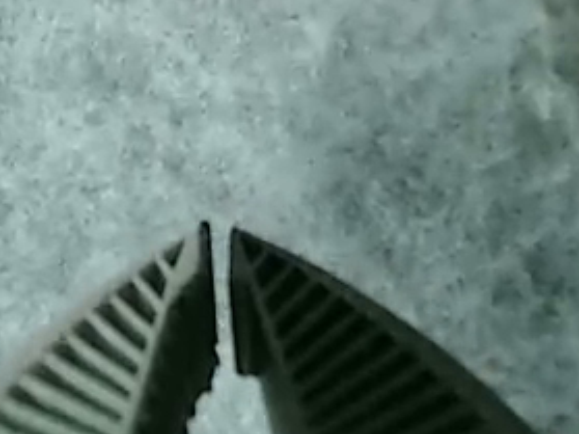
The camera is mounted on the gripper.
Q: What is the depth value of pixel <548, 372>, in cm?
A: 13.9 cm.
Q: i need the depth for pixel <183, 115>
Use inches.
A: 6.1 in.
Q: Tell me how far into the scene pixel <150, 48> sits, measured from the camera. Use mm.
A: 157 mm.
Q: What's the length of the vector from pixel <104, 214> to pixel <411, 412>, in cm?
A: 8.1 cm.
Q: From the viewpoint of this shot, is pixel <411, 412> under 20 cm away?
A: Yes.
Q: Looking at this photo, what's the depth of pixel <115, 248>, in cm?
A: 16.0 cm.
